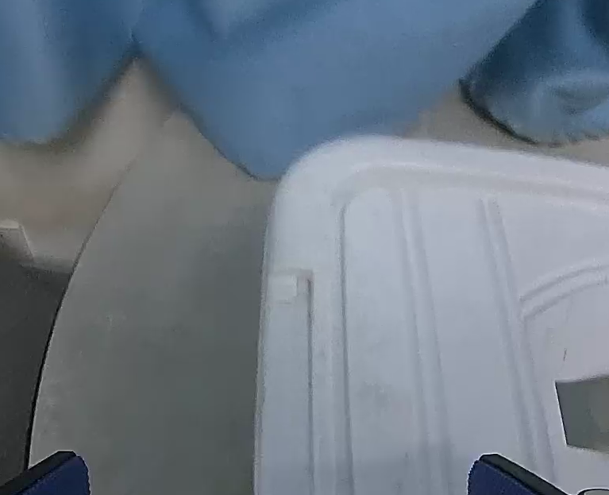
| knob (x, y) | not visible |
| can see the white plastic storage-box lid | true |
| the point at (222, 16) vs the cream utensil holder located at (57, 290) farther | not in frame |
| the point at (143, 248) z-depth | 42.2 cm |
